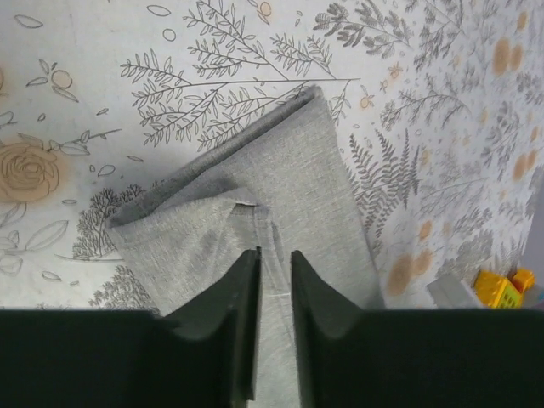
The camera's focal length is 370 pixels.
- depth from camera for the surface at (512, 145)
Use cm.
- 47.0 cm
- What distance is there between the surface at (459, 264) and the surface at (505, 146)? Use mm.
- 161 mm
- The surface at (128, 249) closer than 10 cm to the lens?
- no
